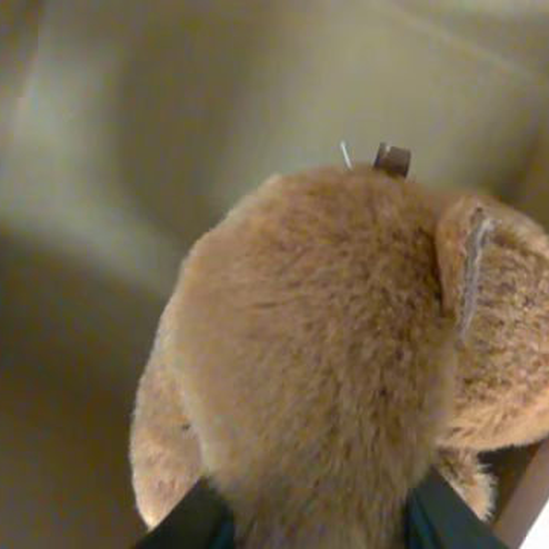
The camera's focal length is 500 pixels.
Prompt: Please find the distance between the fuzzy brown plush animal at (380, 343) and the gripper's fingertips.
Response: about 0.032 metres

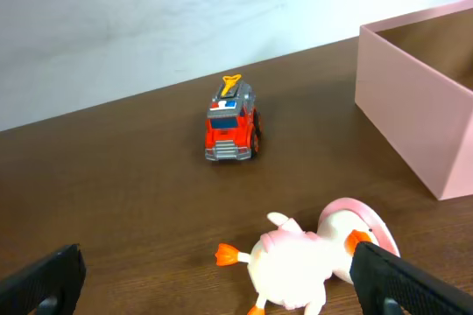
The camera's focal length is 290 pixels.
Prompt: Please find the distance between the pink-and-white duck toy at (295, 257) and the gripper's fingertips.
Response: about 0.115 metres

